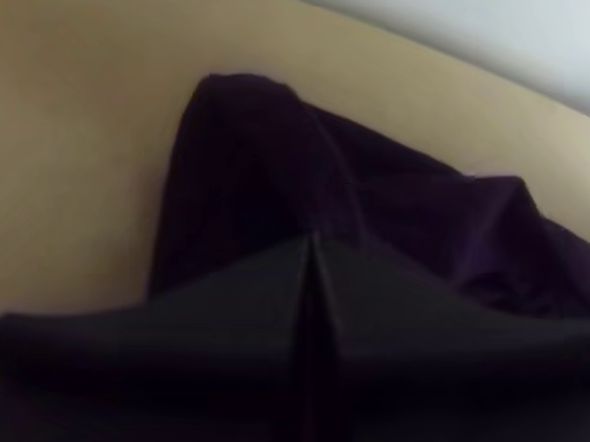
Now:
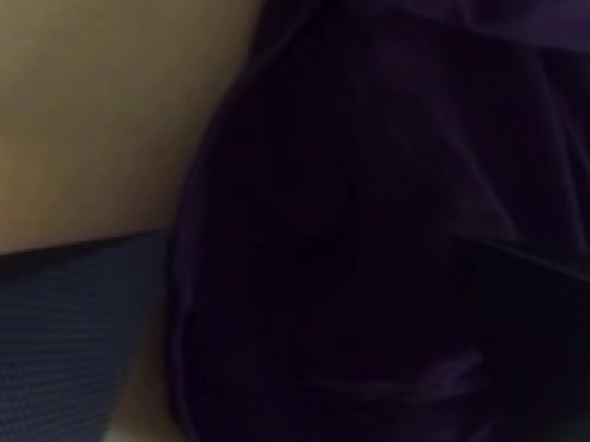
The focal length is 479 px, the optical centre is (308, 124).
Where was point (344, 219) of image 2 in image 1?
out of view
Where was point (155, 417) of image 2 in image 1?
out of view
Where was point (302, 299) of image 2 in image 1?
out of view
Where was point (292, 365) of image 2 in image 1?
out of view
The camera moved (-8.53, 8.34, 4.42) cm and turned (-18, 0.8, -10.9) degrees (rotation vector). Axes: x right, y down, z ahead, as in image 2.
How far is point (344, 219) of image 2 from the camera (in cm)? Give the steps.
In image 1: out of view, so can't triangulate
Depth ≈ 14.4 cm
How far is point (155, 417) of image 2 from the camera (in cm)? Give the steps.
In image 1: out of view, so can't triangulate
Depth ≈ 12.2 cm
